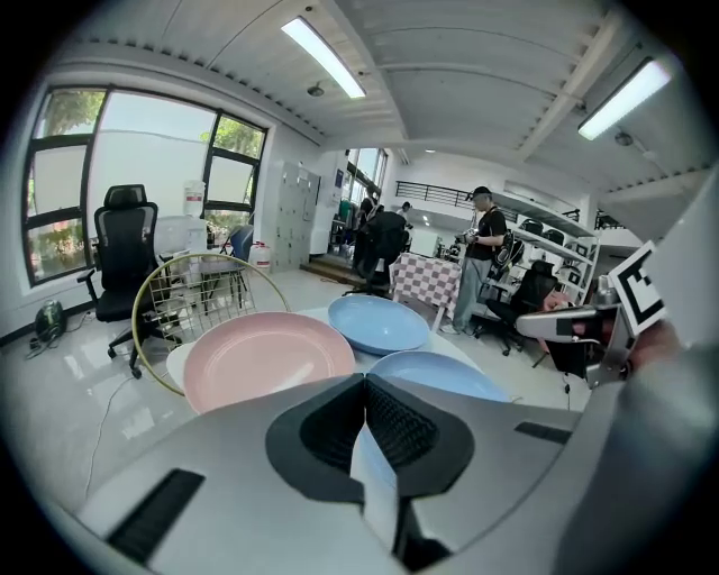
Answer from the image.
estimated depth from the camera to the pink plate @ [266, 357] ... 10in
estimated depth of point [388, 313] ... 19in
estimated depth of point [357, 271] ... 79in
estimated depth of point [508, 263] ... 56in
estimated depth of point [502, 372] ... 48in
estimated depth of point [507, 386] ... 42in
